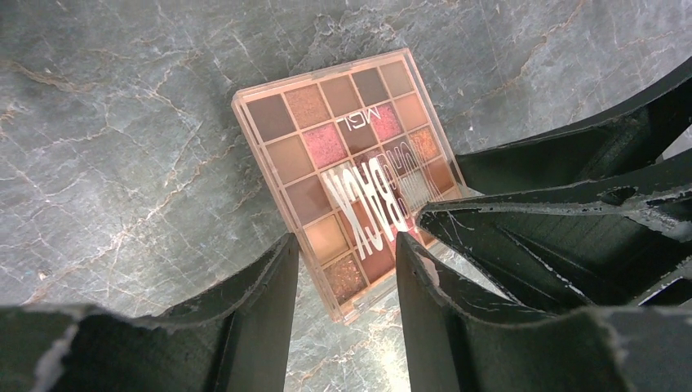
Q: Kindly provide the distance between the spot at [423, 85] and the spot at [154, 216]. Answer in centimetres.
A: 15.5 cm
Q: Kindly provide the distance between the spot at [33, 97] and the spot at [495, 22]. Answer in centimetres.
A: 24.7 cm
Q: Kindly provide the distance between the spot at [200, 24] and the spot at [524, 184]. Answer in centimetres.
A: 17.9 cm
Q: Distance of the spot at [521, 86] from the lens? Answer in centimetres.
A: 23.6 cm
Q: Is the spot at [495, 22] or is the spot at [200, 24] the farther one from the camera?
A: the spot at [495, 22]
